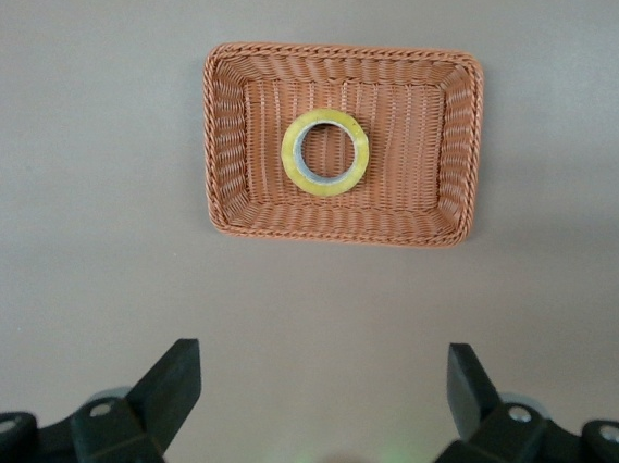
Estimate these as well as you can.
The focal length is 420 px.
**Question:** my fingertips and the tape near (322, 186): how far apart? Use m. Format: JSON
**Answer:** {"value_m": 0.409}

